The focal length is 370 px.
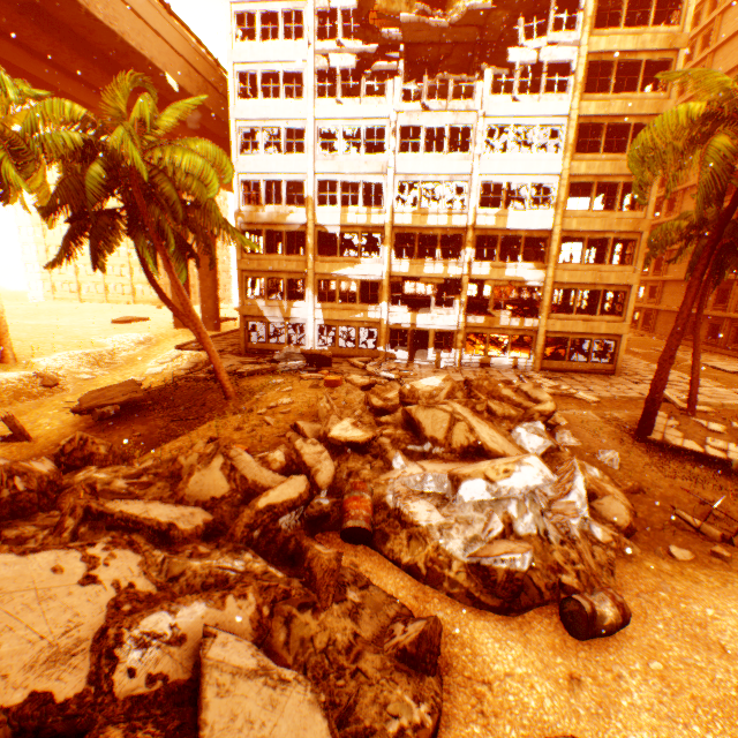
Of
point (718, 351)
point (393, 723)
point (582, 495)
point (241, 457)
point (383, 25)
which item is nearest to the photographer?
point (393, 723)

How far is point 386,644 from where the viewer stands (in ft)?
15.2

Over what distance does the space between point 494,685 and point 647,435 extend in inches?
473

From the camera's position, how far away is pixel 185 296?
1435 cm

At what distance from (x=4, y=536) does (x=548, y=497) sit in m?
9.11

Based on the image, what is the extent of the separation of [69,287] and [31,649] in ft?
259

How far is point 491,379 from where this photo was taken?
42.4 ft

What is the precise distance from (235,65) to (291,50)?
3.55 meters

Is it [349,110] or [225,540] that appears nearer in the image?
[225,540]

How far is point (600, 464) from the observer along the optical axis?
1094cm

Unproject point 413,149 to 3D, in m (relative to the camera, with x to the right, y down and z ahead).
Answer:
(3.32, -16.43, 27.59)

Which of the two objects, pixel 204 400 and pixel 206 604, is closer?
pixel 206 604

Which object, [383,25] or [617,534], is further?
[383,25]

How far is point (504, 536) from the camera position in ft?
19.8

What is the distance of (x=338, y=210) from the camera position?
2339 cm

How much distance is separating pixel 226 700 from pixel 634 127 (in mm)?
31304

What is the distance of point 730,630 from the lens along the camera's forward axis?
17.7 feet

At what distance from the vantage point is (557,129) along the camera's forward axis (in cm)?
2316

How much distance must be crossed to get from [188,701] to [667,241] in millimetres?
18680

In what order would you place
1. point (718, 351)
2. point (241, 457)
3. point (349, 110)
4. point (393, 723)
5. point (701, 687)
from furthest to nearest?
point (718, 351)
point (349, 110)
point (241, 457)
point (701, 687)
point (393, 723)

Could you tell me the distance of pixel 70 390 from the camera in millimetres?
20266

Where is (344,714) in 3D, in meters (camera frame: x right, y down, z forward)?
(-0.26, 3.61, 3.86)

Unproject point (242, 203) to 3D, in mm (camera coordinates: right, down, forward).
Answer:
(-8245, -10805, 24094)
